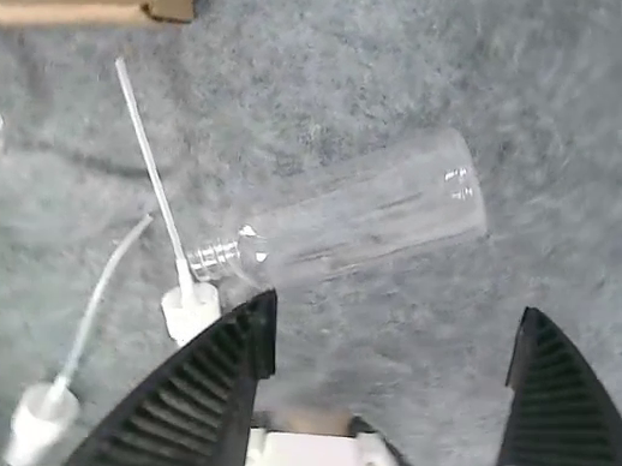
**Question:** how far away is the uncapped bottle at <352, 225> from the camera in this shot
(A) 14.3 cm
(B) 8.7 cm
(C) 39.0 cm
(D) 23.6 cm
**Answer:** (D) 23.6 cm

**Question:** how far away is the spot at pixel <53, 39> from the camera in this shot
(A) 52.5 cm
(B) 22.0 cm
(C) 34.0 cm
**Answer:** (B) 22.0 cm

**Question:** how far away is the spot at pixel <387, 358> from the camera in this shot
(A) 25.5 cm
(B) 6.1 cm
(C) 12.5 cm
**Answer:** (A) 25.5 cm

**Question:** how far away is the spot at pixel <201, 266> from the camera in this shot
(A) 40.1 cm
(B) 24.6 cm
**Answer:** (B) 24.6 cm

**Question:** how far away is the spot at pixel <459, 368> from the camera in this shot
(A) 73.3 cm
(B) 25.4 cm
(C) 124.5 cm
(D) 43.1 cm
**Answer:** (B) 25.4 cm

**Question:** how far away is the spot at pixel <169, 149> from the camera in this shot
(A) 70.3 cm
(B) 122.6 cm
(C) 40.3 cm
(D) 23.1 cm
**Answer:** (D) 23.1 cm

